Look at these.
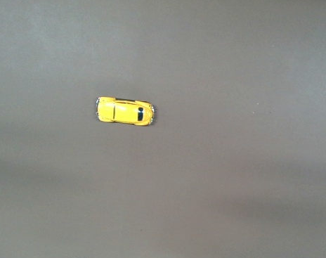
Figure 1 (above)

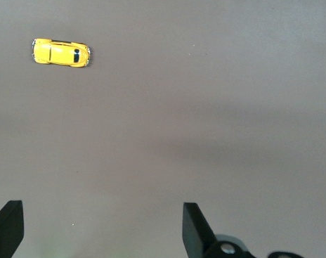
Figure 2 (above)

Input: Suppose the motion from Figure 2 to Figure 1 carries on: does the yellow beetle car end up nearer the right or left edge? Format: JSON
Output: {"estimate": "right"}
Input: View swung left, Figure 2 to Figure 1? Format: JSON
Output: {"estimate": "yes"}
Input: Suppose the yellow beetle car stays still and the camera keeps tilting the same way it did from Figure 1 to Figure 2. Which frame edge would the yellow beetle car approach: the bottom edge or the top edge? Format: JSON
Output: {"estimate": "the top edge"}
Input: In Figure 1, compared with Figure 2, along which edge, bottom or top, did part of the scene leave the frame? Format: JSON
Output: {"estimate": "bottom"}
